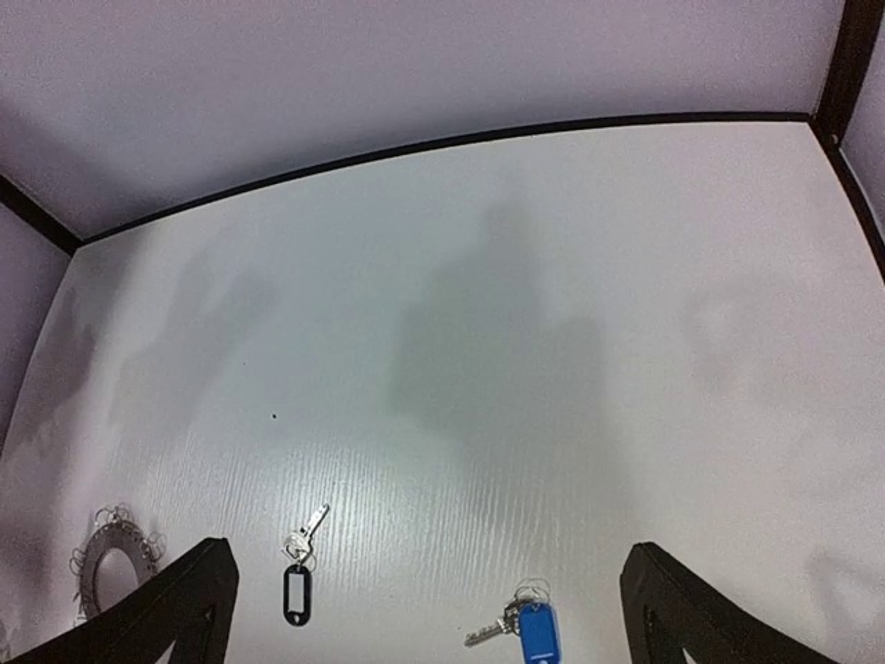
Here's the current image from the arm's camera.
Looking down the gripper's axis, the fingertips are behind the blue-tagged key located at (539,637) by 8.0 centimetres.
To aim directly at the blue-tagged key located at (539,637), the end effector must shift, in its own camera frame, down.
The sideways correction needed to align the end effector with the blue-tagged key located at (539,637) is 6.7 centimetres to the right.
